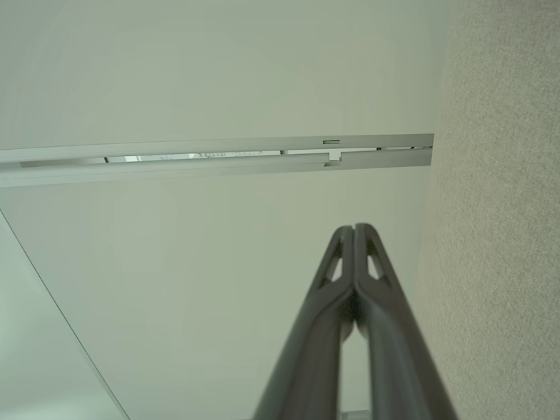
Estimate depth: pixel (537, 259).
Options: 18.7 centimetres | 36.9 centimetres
18.7 centimetres
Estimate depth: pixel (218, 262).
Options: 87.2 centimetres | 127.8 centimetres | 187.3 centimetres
87.2 centimetres
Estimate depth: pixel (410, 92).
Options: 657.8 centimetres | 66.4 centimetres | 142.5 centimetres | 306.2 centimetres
66.4 centimetres
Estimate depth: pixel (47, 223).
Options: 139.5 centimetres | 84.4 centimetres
84.4 centimetres
